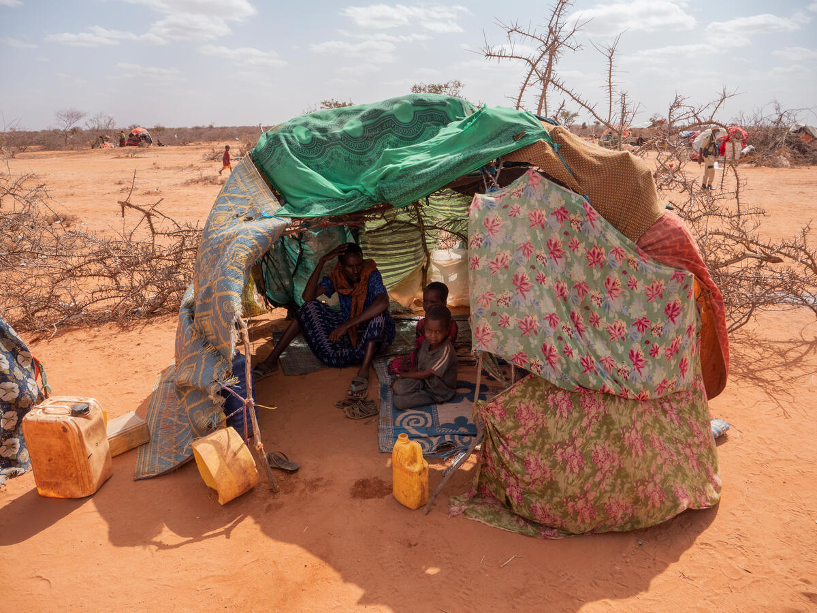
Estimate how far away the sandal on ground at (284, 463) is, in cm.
361.9
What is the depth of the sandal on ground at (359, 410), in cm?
420.7
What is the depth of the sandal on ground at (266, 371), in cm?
473.4
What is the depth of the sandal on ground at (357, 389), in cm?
439.8
